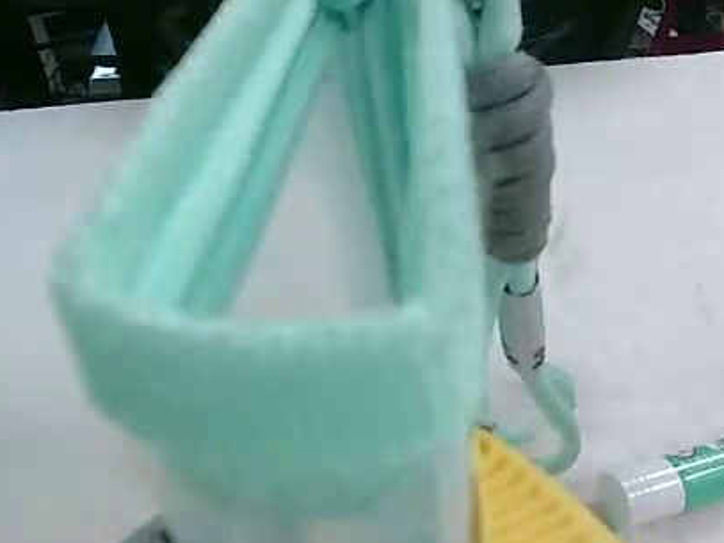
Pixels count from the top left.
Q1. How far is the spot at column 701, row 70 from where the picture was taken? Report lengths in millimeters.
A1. 526 millimeters

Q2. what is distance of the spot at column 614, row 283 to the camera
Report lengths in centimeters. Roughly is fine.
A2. 37 centimeters

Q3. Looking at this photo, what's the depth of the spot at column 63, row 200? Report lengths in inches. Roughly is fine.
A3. 16 inches

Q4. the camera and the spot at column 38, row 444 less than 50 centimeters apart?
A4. Yes

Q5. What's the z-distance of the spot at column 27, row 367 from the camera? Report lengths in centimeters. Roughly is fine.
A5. 33 centimeters

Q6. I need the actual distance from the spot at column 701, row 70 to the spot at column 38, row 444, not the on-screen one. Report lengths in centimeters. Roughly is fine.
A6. 45 centimeters

